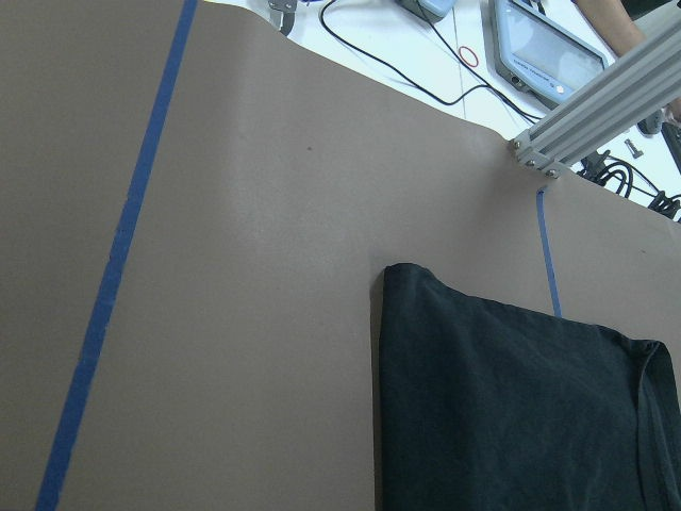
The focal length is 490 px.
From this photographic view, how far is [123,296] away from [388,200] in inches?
9.24

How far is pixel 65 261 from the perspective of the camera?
29.0cm

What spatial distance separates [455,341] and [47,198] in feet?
0.99

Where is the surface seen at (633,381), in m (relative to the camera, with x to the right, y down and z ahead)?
(0.293, 0.124, 0.495)

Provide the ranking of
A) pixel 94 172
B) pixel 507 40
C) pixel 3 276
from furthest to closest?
pixel 507 40
pixel 94 172
pixel 3 276

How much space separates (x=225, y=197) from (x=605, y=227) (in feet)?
1.54

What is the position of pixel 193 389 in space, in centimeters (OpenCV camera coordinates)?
(-8.8, 7.8, 29.5)

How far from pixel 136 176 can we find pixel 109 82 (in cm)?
7.7

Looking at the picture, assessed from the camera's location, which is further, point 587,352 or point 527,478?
point 587,352

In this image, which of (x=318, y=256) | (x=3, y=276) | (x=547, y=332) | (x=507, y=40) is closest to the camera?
(x=3, y=276)

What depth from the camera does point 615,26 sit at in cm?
111.9

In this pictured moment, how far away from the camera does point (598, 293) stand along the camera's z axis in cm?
53.6

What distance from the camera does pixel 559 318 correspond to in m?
0.48

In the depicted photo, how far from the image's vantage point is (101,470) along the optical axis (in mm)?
257

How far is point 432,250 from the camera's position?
440 mm

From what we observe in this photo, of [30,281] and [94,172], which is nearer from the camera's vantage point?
[30,281]

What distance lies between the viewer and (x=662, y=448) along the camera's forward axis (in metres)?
0.47

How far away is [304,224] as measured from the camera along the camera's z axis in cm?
38.3

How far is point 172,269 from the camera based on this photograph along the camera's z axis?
318mm

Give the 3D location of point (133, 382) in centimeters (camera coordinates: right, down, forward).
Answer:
(-11.8, 7.1, 28.1)

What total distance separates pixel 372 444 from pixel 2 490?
0.21m

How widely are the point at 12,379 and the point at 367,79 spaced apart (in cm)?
39.0
